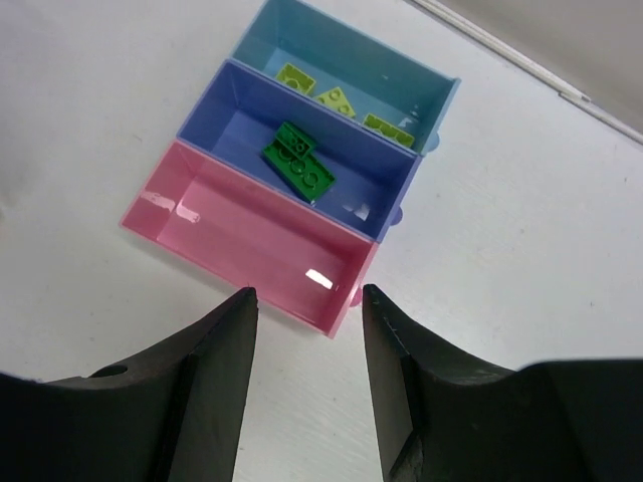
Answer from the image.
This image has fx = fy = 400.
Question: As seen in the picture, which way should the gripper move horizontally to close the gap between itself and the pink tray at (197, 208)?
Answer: left

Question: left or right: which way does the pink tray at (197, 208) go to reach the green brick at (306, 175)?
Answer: right

